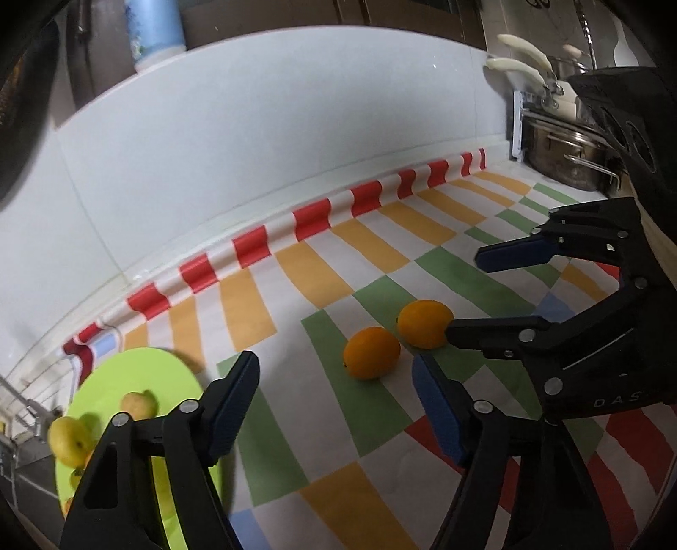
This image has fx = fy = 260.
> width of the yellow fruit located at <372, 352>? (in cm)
3.6 centimeters.
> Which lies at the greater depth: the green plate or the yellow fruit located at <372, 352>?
The green plate.
